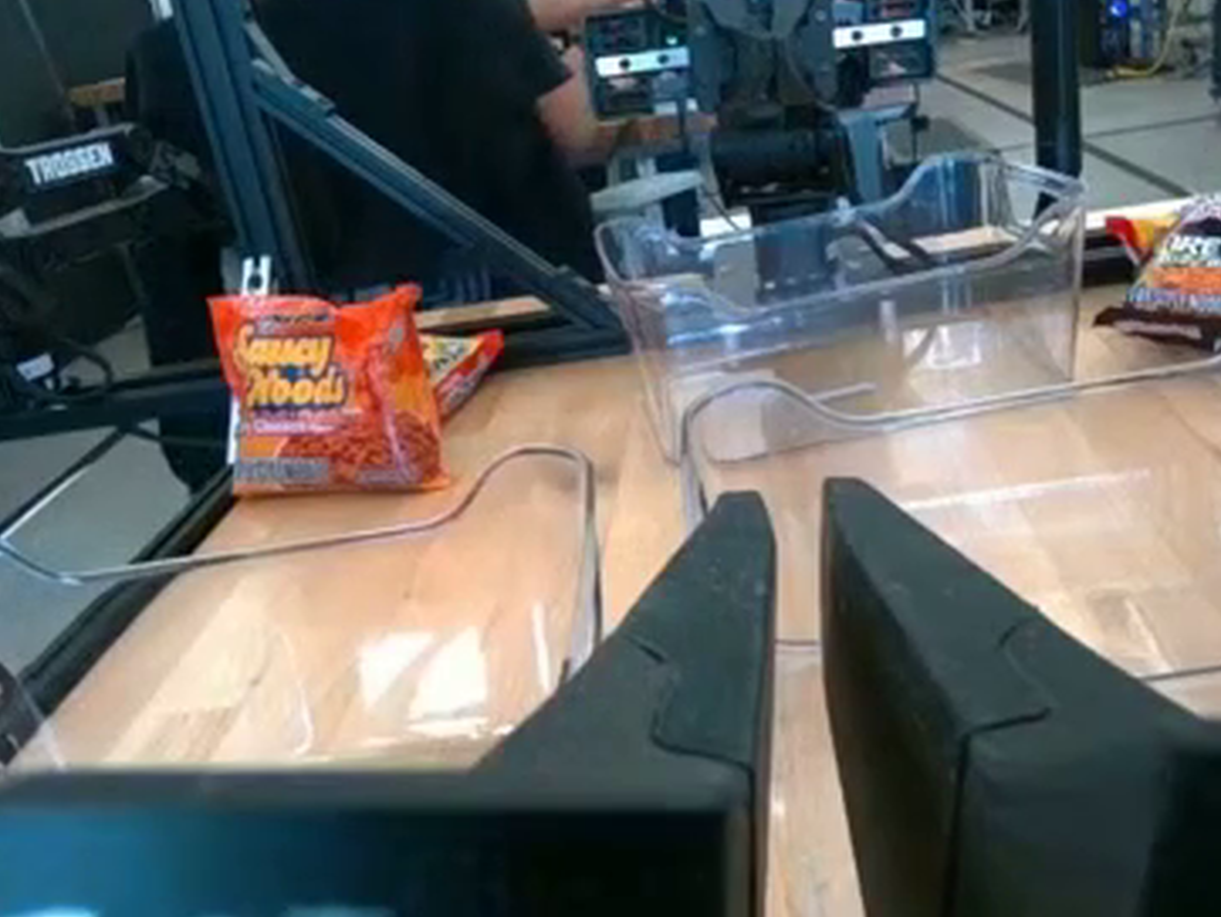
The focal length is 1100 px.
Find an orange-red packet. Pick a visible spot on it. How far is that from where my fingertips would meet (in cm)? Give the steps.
Where the fingertips would meet: pixel (777, 554), depth ≈ 10.9 cm
Orange-red packet: pixel (323, 363), depth ≈ 61.4 cm
Forward = object depth - fingertip depth = 61.4 - 10.9 = 50.5 cm
Right of the fingertips ≈ -20.6 cm
Down from the fingertips ≈ -2.1 cm
Straight-line distance = √(forward² + right² + down²) = √(50.5² + (-20.6)² + (-2.1)²) = 54.6 cm
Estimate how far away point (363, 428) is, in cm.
61.7
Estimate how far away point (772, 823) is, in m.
0.333
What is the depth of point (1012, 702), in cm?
6.4
